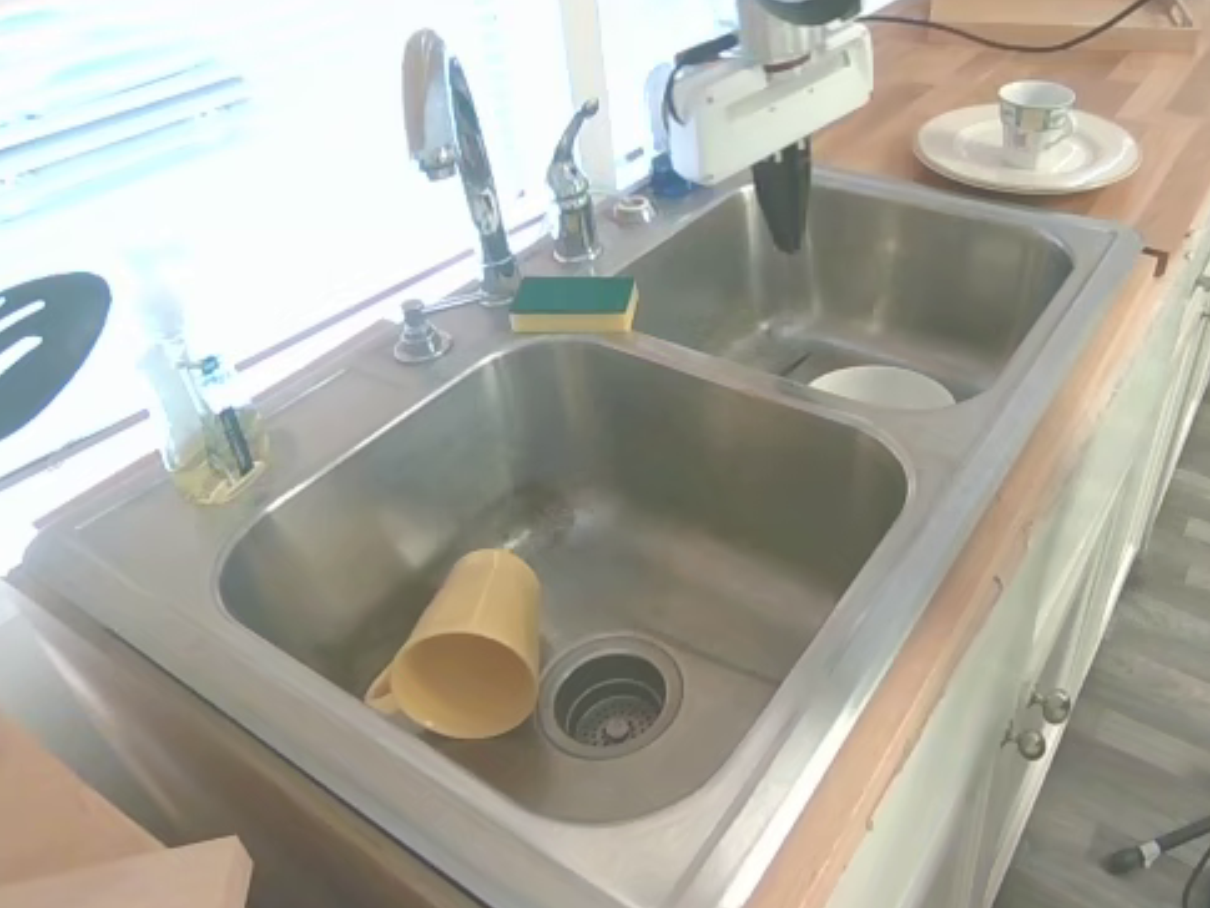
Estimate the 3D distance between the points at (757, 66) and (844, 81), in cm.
10.3
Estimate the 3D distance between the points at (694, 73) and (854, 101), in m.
0.17
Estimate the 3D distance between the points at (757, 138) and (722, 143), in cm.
3.6
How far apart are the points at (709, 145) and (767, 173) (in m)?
0.08
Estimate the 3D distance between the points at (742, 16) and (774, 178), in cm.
13.6
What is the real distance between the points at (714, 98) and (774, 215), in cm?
13.9
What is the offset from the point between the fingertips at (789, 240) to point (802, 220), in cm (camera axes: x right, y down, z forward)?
1.0, -1.5, -1.4
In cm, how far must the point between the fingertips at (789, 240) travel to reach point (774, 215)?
3.4
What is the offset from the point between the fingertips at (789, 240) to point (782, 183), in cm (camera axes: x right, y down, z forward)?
-0.8, -4.1, -4.7
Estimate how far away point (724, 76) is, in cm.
70.2
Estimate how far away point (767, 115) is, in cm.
74.5
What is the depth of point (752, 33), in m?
0.70
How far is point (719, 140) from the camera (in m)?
0.72
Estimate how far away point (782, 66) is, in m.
0.73
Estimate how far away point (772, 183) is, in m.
0.79
